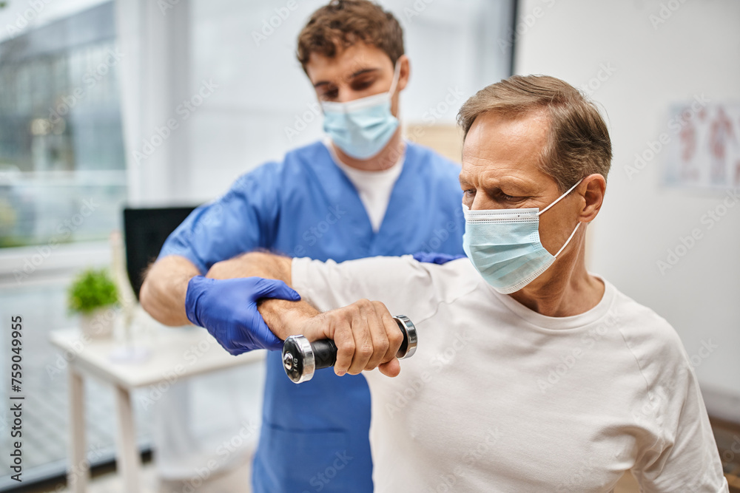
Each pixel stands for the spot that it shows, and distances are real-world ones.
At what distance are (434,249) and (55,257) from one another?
198cm

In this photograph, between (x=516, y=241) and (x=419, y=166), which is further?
(x=419, y=166)

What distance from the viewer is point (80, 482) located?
237cm

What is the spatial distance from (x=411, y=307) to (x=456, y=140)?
1974 millimetres

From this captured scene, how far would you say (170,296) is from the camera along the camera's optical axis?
3.58ft

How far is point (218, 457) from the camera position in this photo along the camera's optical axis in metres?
2.93

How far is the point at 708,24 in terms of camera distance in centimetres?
291

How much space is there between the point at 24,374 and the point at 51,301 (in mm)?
363

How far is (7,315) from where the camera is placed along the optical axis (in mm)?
2533

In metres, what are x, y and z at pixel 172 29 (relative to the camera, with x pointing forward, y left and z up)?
(2.61, 0.90, 0.99)

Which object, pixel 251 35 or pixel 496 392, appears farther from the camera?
pixel 251 35

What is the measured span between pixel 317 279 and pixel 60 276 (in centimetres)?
206

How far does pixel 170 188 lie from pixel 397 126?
5.06 ft

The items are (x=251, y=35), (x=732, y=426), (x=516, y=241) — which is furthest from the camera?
(x=251, y=35)

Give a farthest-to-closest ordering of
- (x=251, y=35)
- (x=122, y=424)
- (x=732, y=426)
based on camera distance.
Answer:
(x=251, y=35), (x=122, y=424), (x=732, y=426)

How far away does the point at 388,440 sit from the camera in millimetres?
1074

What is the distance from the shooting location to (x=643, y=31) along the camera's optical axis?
124 inches

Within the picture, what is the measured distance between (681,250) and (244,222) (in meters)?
2.58

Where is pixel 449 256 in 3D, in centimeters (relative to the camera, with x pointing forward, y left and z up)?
(119, -17, -2)

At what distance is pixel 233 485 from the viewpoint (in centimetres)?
283

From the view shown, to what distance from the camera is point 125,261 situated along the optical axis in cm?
240

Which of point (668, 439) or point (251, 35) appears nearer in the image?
point (668, 439)

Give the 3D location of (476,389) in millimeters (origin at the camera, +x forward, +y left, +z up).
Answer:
(1004, -188, -252)
